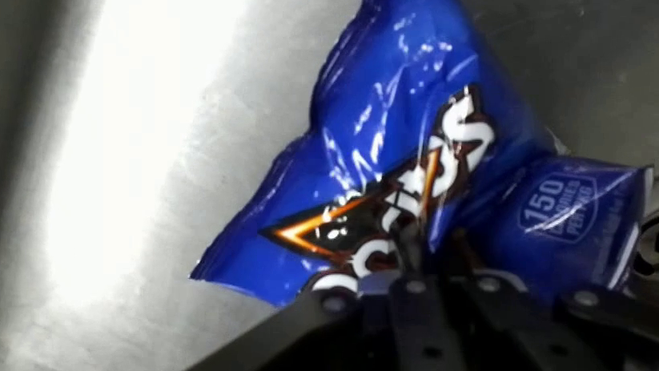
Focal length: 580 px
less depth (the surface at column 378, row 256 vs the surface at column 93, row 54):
surface at column 378, row 256
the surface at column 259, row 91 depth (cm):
20
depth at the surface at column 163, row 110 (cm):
21
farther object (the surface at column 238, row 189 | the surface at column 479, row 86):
surface at column 238, row 189
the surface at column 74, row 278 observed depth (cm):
23
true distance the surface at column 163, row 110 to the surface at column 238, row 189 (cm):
4
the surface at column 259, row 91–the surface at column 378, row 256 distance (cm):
8
